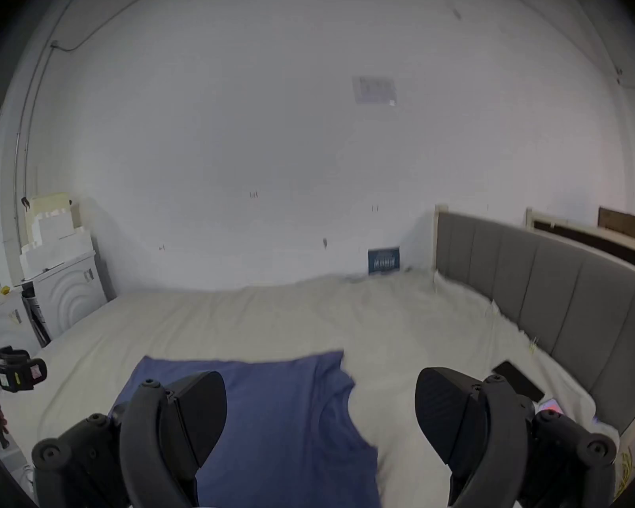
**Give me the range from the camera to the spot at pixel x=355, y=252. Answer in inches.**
Somewhere near 46.6 inches.

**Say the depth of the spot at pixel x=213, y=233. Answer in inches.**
45.2 inches or so.

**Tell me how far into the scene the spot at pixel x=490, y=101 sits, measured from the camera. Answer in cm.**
93.1 centimeters.

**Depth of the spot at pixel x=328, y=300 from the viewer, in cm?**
Approximately 89.9 centimeters.

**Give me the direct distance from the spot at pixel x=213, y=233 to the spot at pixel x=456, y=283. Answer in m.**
1.222 meters

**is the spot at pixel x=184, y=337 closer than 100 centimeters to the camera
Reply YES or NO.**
YES

